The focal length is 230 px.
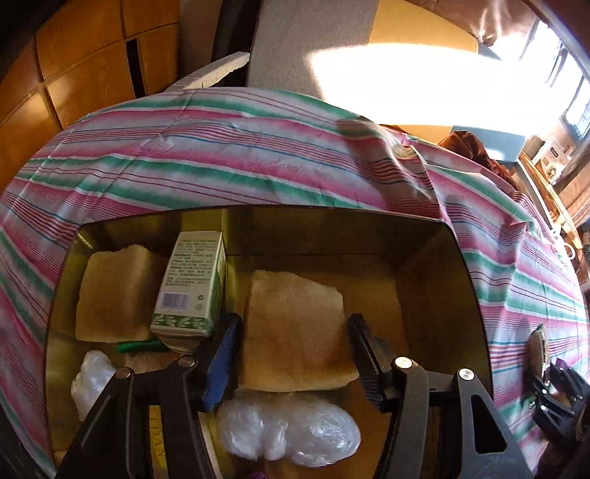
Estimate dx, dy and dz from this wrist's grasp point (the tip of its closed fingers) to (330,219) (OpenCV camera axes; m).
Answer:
(0.023, -0.058, 0.006)

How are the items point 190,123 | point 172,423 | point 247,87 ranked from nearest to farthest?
point 172,423
point 190,123
point 247,87

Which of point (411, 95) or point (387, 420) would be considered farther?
point (411, 95)

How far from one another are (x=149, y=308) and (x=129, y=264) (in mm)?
30

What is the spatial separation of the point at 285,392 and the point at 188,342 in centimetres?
5.3

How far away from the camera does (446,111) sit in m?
0.530

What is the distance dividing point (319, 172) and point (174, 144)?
0.178 metres

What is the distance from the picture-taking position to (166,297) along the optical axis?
101mm

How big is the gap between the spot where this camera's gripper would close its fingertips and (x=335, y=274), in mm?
52

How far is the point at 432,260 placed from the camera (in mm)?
153

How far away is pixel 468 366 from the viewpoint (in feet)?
0.346

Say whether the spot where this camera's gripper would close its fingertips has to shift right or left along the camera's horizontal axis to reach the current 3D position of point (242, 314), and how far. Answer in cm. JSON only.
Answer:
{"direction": "left", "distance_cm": 3.3}

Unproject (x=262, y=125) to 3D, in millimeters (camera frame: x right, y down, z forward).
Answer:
(-38, -165, 246)

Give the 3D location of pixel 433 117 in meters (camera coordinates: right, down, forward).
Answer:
(0.494, -0.496, 0.571)

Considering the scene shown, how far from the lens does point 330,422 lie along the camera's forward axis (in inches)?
3.40

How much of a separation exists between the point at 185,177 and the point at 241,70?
711 mm

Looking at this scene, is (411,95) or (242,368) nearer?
(242,368)

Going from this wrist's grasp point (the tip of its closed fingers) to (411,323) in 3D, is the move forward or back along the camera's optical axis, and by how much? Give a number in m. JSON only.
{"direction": "forward", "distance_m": 0.023}

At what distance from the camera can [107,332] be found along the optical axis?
0.097 metres

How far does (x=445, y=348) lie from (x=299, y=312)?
119 mm

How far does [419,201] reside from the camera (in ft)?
0.635

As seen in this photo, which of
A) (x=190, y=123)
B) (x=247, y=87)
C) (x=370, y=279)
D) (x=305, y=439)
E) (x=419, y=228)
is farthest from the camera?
(x=247, y=87)

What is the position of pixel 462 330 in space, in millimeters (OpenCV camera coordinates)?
(116, 50, 118)

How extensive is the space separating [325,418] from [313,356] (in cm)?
3.2

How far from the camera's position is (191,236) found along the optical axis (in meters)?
0.133

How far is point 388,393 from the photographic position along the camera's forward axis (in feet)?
0.208

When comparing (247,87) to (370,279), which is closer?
(370,279)
